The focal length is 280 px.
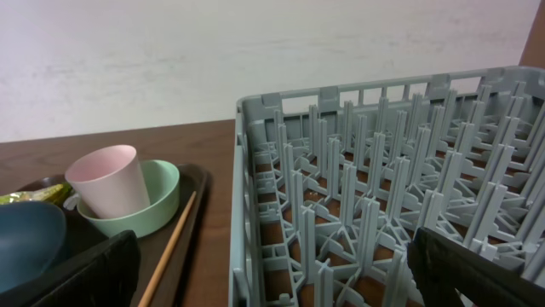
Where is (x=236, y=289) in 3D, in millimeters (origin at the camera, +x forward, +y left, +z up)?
(159, 19, -79)

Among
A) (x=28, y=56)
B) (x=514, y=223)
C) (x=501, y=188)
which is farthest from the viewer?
(x=28, y=56)

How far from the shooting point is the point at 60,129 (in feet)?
2.050

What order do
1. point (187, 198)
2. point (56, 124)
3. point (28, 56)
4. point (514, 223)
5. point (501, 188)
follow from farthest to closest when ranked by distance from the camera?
point (56, 124), point (28, 56), point (187, 198), point (514, 223), point (501, 188)

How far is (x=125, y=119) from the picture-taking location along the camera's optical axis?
619mm

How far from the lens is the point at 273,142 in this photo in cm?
47.5

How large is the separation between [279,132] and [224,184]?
112 mm

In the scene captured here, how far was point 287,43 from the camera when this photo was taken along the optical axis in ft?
1.796

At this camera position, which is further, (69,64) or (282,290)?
(69,64)

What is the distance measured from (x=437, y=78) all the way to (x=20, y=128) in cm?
85.5

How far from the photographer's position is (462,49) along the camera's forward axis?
0.560 meters

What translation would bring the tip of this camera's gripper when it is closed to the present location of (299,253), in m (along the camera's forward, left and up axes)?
(0.187, -0.030, -0.069)

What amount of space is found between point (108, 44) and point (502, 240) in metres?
0.682

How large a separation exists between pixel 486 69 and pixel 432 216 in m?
0.347

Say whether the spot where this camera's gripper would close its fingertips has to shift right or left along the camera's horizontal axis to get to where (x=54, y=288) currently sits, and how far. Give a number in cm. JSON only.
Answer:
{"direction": "left", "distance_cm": 4.9}

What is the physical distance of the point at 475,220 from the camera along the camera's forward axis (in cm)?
24.9

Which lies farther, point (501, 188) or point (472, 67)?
point (472, 67)

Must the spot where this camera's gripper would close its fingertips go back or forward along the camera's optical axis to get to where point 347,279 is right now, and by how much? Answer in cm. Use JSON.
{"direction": "forward", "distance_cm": 15.7}

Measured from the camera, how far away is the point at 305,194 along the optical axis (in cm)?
37.6

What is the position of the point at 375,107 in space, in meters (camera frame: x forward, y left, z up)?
(0.446, -0.171, 0.073)

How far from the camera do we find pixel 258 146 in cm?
47.0

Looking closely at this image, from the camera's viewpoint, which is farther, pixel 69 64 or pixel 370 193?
pixel 69 64

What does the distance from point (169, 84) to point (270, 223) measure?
1.320ft

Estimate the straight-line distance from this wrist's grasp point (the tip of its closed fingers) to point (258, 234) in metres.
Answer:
0.211

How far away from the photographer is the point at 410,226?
0.952ft

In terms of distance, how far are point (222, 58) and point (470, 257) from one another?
1.824 ft

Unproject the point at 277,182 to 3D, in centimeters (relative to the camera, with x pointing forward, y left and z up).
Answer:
(38.2, -1.0, -4.1)
